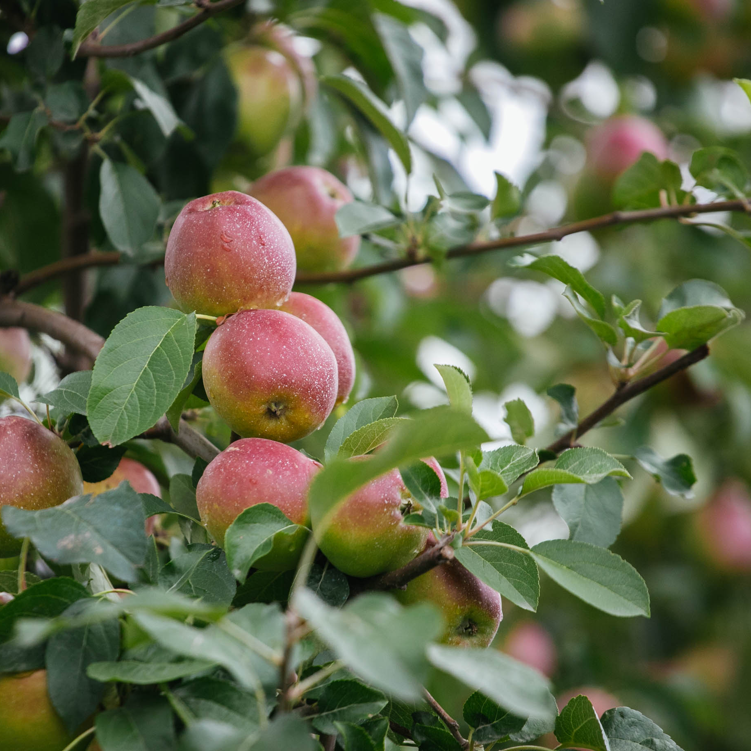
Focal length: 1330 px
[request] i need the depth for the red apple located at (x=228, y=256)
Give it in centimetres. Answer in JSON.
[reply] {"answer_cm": 66.0}
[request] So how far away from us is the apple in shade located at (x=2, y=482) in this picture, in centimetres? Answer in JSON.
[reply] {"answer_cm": 63.1}
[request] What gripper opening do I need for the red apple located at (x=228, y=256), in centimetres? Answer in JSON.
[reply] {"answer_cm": 6.5}
